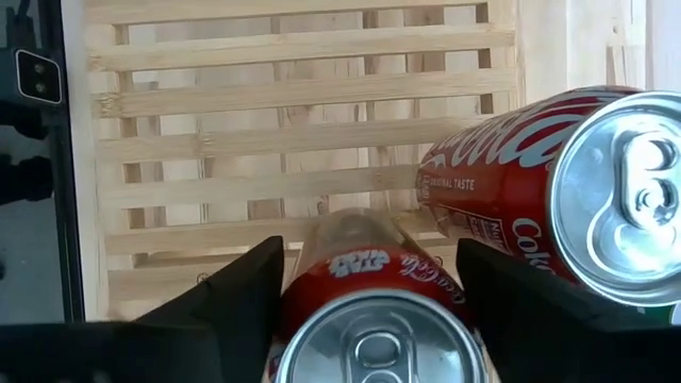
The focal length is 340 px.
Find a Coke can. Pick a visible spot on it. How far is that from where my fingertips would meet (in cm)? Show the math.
Where the fingertips would meet: pixel (380, 250), depth ≈ 10.9 cm
Coke can: pixel (377, 318), depth ≈ 8.3 cm
Ahead = object depth − fingertip depth = 8.3 − 10.9 = -2.6 cm
Right of the fingertips ≈ -0.3 cm
Down from the fingertips ≈ 1.2 cm
Straight-line distance = √(ahead² + right² + down²) = √((-2.6)² + (-0.3)² + 1.2²) = 2.9 cm
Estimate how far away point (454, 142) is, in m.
0.159
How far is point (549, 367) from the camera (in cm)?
6.7
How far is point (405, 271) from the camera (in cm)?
8.8
